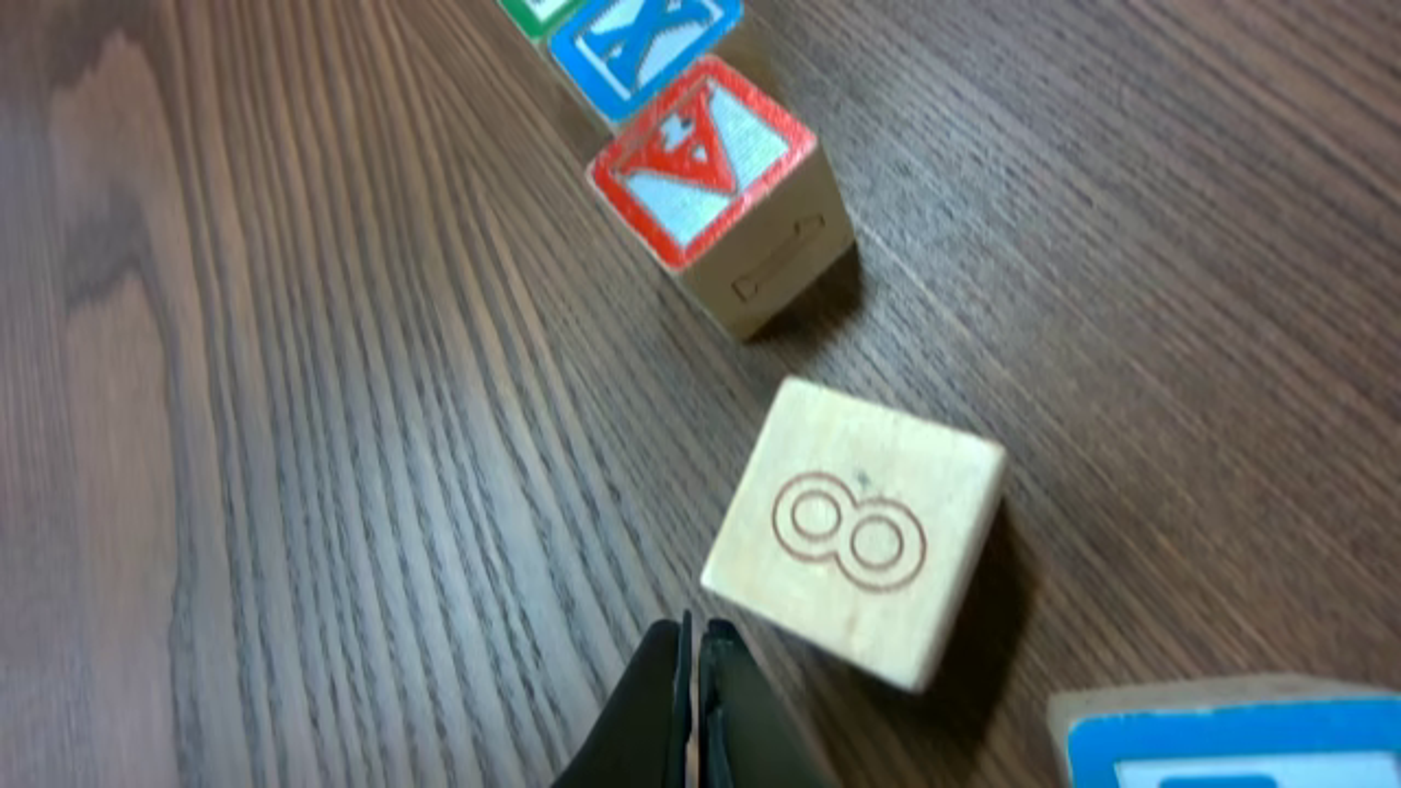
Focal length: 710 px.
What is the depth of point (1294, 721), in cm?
6.5
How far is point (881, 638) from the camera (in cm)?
8.1
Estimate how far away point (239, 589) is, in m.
0.16
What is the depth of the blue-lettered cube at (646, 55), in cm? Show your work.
Actual size ≈ 3.4 cm
Endpoints: (566, 73), (752, 32)
Apparent size = sqrt((752 - 566)^2 + (73 - 32)^2) = 190 px
Depth = focal length * actual size / apparent size = 710 * 3.4 / 190 = 12.7 cm
